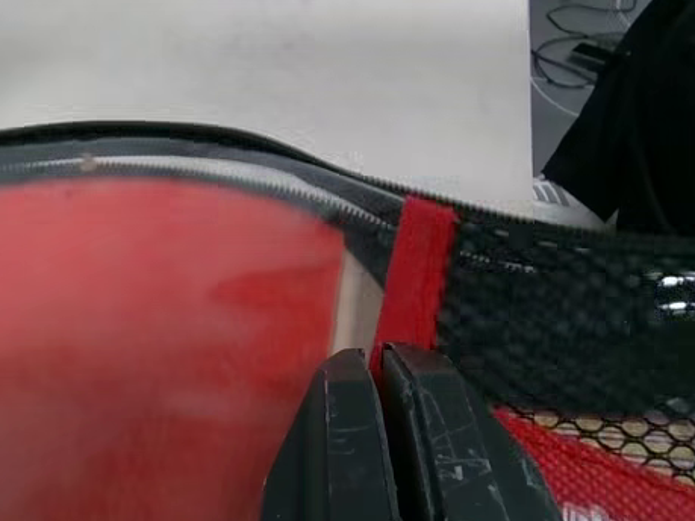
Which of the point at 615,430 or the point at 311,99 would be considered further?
the point at 311,99

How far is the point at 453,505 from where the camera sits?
2.37 inches

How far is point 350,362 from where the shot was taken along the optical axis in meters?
0.089

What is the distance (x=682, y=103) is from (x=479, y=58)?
44.7cm

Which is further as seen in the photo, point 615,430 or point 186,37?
point 186,37

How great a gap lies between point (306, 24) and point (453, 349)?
0.567 feet

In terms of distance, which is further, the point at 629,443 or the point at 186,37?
the point at 186,37

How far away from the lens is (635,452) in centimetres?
11.0

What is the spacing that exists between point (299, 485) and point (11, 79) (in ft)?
0.687

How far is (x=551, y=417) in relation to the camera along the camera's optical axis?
114mm

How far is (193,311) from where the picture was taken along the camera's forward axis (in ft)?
0.418

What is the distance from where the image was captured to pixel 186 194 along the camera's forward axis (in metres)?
0.145

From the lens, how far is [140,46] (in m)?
0.230

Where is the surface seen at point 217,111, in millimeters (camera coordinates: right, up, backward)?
(-44, 50, -203)

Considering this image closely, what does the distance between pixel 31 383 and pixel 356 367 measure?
0.239 ft

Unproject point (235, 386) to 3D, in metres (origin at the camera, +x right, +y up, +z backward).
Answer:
(-0.022, -0.025, -0.114)

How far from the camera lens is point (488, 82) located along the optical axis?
0.709 feet
